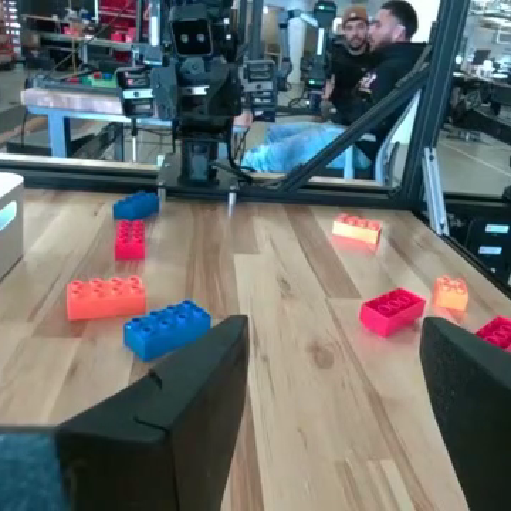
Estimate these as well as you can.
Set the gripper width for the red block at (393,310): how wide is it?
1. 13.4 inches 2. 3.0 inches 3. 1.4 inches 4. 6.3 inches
3
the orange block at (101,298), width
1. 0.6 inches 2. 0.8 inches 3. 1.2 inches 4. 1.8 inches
3
